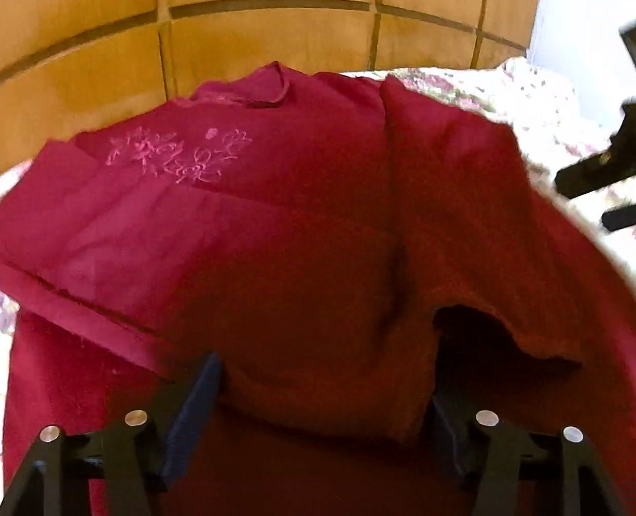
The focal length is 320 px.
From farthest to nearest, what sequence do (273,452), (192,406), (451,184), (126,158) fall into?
(126,158), (451,184), (273,452), (192,406)

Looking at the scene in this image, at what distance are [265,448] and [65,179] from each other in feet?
0.85

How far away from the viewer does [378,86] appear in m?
0.34

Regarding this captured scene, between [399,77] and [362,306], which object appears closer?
[362,306]

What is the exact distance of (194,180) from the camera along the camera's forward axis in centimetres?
21.0

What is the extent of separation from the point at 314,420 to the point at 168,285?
0.10 meters

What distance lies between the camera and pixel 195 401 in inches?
3.22

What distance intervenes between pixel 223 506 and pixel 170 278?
11.4 cm

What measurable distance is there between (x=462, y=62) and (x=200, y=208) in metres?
0.83

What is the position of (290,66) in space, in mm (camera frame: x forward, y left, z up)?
(478, 45, 329)

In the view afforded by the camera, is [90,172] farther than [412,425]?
Yes

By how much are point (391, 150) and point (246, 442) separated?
219mm

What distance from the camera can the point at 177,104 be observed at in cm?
29.7

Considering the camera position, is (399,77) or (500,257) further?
(399,77)

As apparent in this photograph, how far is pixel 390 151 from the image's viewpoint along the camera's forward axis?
23.5 cm

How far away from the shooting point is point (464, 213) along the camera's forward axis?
17.8cm

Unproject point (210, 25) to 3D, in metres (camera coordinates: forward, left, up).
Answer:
(0.360, 0.154, 0.345)

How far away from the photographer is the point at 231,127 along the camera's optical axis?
0.26m

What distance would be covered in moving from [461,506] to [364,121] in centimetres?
28.9

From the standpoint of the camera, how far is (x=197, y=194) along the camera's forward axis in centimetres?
19.7

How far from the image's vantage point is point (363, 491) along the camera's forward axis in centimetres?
9.8

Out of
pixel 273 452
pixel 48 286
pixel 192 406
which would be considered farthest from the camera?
pixel 48 286

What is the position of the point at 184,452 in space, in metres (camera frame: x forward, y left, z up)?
(0.068, 0.035, -0.051)
